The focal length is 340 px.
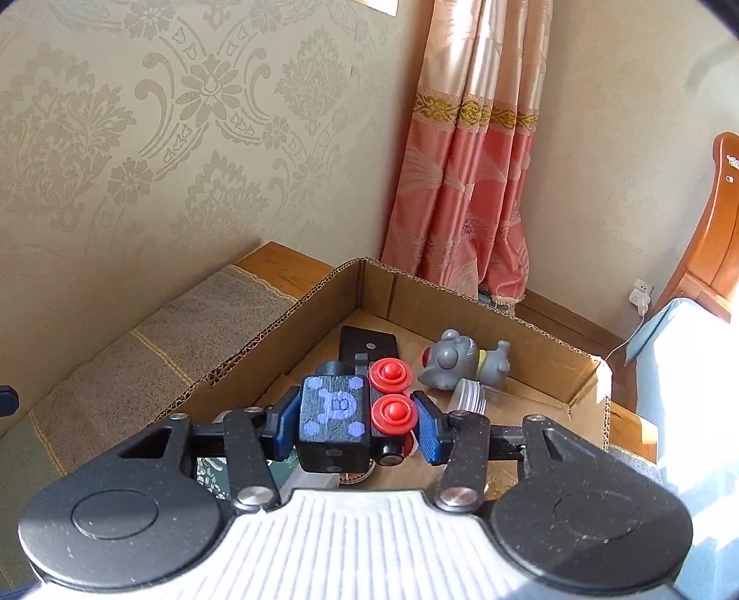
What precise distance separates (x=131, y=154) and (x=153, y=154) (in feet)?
0.08

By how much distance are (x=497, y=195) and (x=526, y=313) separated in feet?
2.02

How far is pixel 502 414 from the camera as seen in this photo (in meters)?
0.27

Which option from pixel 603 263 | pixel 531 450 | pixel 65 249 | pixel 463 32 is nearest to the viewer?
pixel 531 450

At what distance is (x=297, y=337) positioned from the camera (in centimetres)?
27.4

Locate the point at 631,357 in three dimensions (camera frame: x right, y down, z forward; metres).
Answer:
(0.958, 0.142, 0.910)

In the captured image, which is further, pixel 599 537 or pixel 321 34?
pixel 321 34

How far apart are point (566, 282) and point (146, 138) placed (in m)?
1.37

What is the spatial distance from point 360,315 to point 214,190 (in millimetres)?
219

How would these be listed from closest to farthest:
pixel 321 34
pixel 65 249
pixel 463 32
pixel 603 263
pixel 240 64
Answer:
1. pixel 65 249
2. pixel 240 64
3. pixel 321 34
4. pixel 463 32
5. pixel 603 263

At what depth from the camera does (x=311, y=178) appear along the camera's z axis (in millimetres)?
501

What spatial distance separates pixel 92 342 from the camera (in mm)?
279

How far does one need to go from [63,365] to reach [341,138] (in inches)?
20.01

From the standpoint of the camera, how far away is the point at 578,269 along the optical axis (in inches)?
43.73

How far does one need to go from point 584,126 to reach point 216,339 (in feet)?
4.03

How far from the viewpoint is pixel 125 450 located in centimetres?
6.5

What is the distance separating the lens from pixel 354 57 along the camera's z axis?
42.6 centimetres

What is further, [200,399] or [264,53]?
[264,53]

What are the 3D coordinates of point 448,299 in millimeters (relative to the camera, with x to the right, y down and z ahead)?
(80, -15, 294)

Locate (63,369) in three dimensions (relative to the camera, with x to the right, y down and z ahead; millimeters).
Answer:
(-295, 53, 251)

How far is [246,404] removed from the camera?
24.1cm

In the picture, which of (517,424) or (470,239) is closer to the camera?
(517,424)

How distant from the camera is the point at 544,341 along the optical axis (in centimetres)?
26.3
